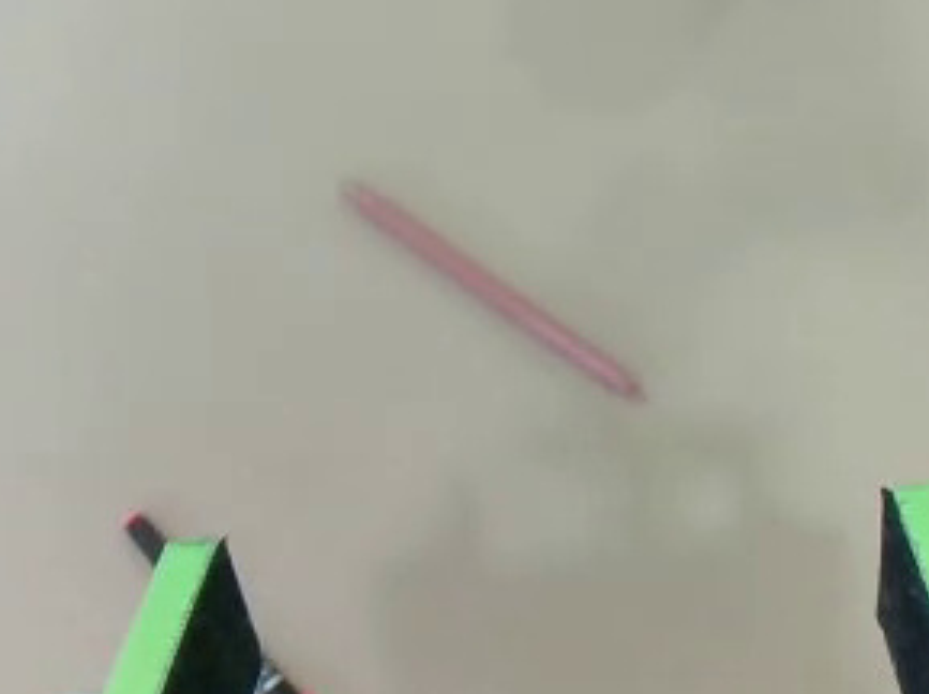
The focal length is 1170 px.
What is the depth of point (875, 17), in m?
0.45
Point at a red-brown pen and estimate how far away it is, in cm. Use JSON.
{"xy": [364, 197], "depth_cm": 46.0}
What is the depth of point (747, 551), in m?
0.41
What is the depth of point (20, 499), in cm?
45.3
